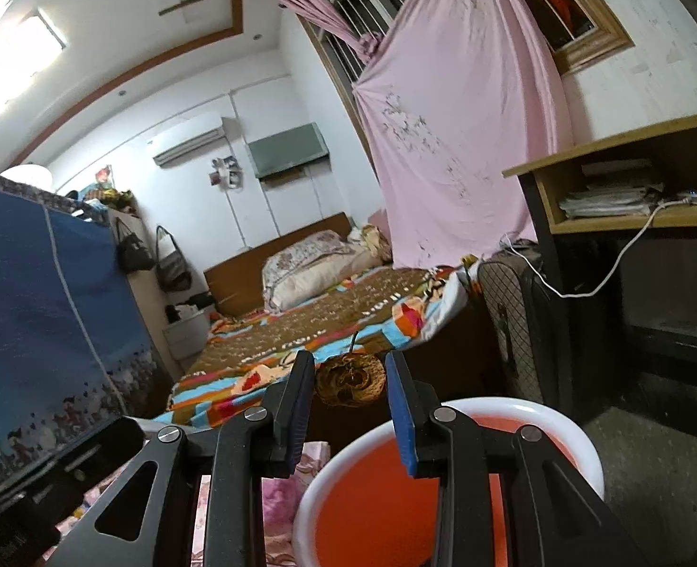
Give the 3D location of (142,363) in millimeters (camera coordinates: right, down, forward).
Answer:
(-1239, 483, 1388)

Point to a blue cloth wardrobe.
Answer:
(34,309)

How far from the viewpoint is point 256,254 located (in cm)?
248.7

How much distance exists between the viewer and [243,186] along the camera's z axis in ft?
8.231

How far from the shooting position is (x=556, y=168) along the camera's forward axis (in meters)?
0.440

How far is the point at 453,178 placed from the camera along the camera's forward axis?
3.885ft

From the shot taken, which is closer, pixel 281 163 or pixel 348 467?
pixel 348 467

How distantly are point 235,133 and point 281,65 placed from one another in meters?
1.006

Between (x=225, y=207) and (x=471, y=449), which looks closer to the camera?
(x=471, y=449)

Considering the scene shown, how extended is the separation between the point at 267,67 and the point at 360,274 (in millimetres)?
2528

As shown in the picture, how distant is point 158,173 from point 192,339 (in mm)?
1667

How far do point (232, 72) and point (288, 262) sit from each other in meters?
2.278

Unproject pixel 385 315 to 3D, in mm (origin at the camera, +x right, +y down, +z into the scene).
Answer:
(126, 109, 998)

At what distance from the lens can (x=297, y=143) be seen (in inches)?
99.38

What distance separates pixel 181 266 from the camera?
2327 mm

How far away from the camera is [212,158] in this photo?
7.911ft

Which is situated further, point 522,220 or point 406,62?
point 406,62

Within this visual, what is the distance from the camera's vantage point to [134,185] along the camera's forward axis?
7.257 feet

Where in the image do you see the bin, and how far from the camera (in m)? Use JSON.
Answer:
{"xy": [556, 422], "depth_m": 0.201}
